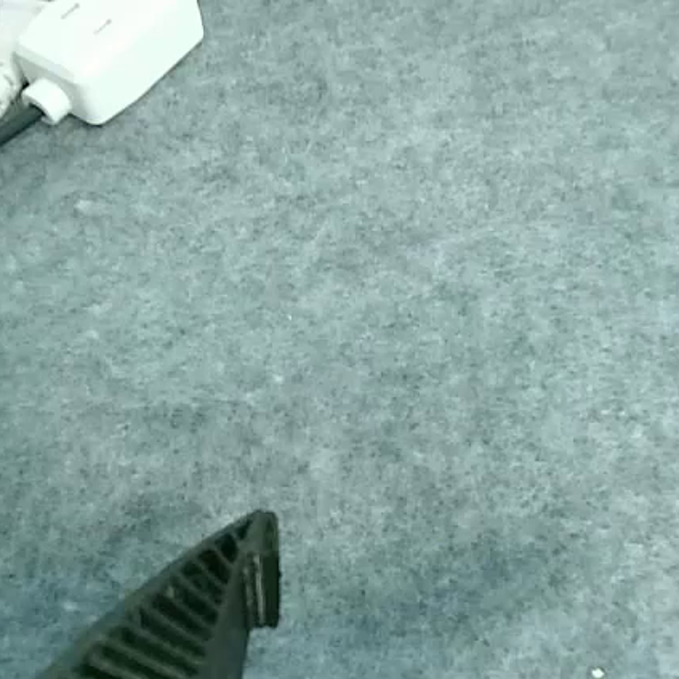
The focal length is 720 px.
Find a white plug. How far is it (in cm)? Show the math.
Position in the image: (93, 56)
Edge pixels: (18, 62), (178, 62)
Apparent span = 178 − 18 = 160 px
Physical span ≈ 4.3 cm
Distance from the camera = focal length × physical span / apparent span = 720 × 4.3 / 160 = 19.4 cm
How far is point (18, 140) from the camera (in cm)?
20.0
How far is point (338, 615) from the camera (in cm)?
15.2
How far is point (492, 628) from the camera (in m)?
0.151
